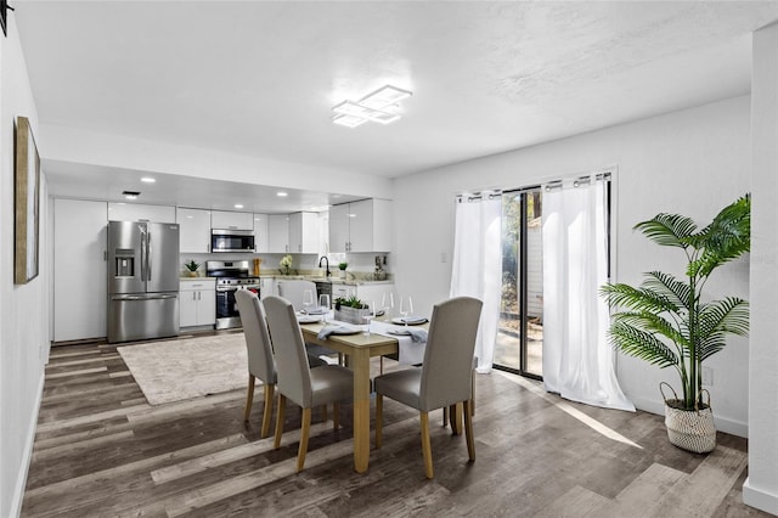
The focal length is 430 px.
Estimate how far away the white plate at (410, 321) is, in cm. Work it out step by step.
Edge pixels: (391, 320), (428, 320)
Actual size ≈ 28.9 cm
Size in the image = 428 − 391 = 37 px
Distance = focal length × actual size ÷ size in the image = 430 × 28.9 ÷ 37 = 335.9 cm
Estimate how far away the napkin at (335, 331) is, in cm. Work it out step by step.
Edge pixels: (317, 336), (358, 330)
Actual size ≈ 27.6 cm
Size in the image = √((358 − 317)² + (336 − 330)²) = 41 px
Distance = focal length × actual size ÷ size in the image = 430 × 27.6 ÷ 41 = 289.5 cm
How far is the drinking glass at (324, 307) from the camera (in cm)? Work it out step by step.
Edge pixels: (324, 293), (326, 321)
Actual size ≈ 22.6 cm
Size in the image = √((326 − 324)² + (321 − 293)²) = 28 px
Distance = focal length × actual size ÷ size in the image = 430 × 22.6 ÷ 28 = 347.1 cm
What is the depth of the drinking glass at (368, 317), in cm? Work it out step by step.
Edge pixels: (369, 304), (367, 333)
Actual size ≈ 21.5 cm
Size in the image = √((369 − 367)² + (333 − 304)²) = 29 px
Distance = focal length × actual size ÷ size in the image = 430 × 21.5 ÷ 29 = 318.8 cm
